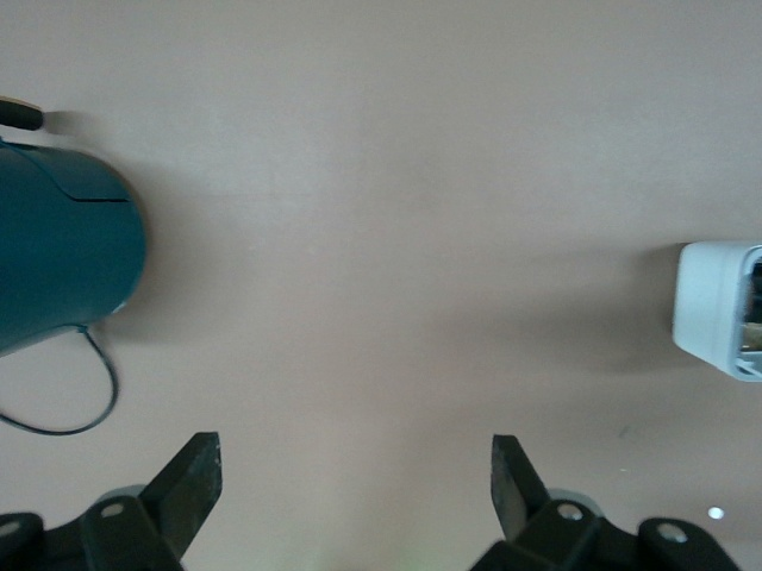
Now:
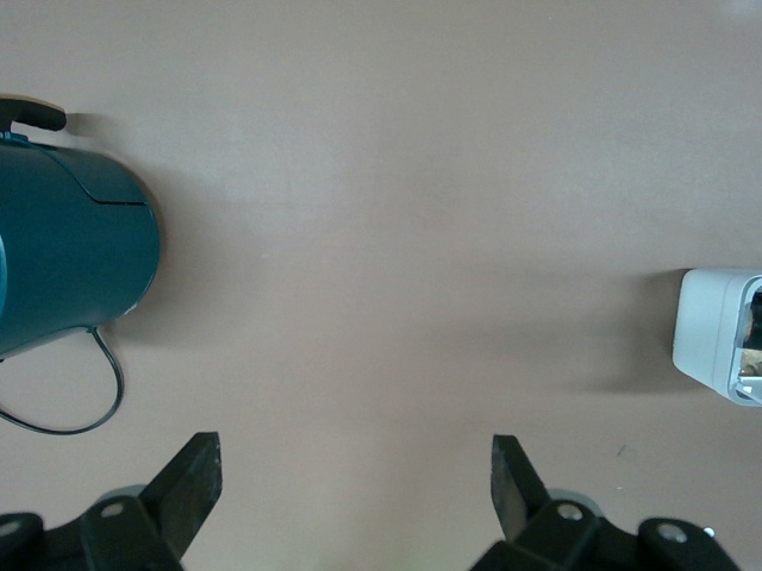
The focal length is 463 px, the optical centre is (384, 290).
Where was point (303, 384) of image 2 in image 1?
[296, 377]
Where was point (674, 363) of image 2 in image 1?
[674, 340]
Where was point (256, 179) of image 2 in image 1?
[239, 170]
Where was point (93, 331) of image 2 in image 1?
[84, 330]
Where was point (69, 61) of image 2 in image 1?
[43, 57]
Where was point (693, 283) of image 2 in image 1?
[691, 257]
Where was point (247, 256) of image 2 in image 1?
[233, 249]
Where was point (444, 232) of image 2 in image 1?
[433, 216]
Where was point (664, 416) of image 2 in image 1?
[667, 395]
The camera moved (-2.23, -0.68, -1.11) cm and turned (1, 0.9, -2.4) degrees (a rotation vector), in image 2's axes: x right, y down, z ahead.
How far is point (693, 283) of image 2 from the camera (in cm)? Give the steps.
Match in image 1: (691, 257)
Lens distortion: small
With the camera's turn undone = (691, 257) rotated by (-1, -0.9, 2.4) degrees = (681, 278)
Disparity in x = 681 − 693 = -12 px
Pixels from centre = 681 − 384 = 297 px
Depth = (focal length × move right − pixels from centre × move ahead) / disparity = (463 × (-2.23) − 297 × (-1.11)) / (-12) = (-1032.49 − (-329.67)) / (-12) = -702.82 / (-12) = 58.6 cm
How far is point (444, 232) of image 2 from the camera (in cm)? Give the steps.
Match in image 1: (433, 216)
Lens distortion: small
With the camera's turn undone = (433, 216) rotated by (-1, -0.9, 2.4) degrees = (428, 226)
Disparity in x = 428 − 444 = -16 px
Pixels from centre = 428 − 384 = 44 px
Depth = (focal length × move right − pixels from centre × move ahead) / disparity = (463 × (-2.23) − 44 × (-1.11)) / (-16) = (-1032.49 − (-48.84)) / (-16) = -983.65 / (-16) = 61.5 cm
